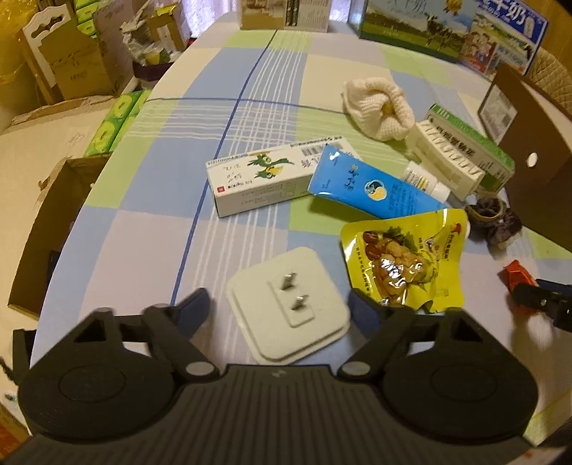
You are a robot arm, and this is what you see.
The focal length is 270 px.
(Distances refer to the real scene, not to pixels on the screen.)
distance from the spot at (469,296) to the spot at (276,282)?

16.7 cm.

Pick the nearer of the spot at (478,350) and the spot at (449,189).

The spot at (478,350).

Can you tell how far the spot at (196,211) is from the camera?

20.7 cm.

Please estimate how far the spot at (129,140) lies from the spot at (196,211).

13.7 cm.

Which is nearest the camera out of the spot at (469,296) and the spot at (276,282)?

The spot at (276,282).

